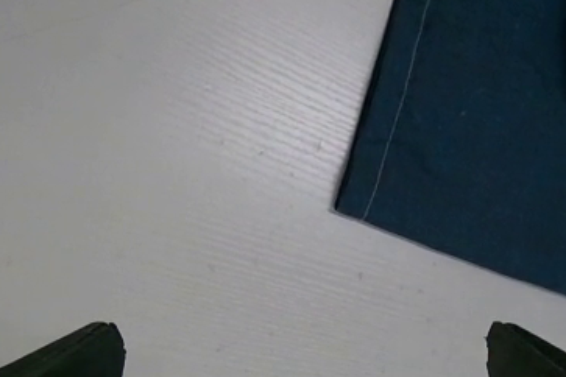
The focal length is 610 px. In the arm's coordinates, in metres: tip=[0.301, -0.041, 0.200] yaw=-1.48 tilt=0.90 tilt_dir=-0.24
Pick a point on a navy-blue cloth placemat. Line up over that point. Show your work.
Navy-blue cloth placemat: at (490, 159)
Going straight down, the gripper lands at: (181, 281)
Error right in the picture ≈ 0.196 m
Error up in the picture ≈ 0.072 m
Picture right, in the arm's axes = (cos(yaw), sin(yaw)) = (cos(-1.48), sin(-1.48)) = (0.091, -0.996)
Picture up, in the arm's axes = (-sin(yaw), cos(yaw)) = (0.996, 0.091)
Move = error right · picture right + error up · picture up = 0.196 · (0.091, -0.996) + 0.072 · (0.996, 0.091) = (0.090, -0.189) m
Goal = tip + move = (0.301, -0.041) + (0.090, -0.189) = (0.391, -0.230) m
Distance to move = √(0.090² + (-0.189)²) = 0.209 m
Lined up before the move (within 0.02 m)? 0.209 ≥ 0.02, so no
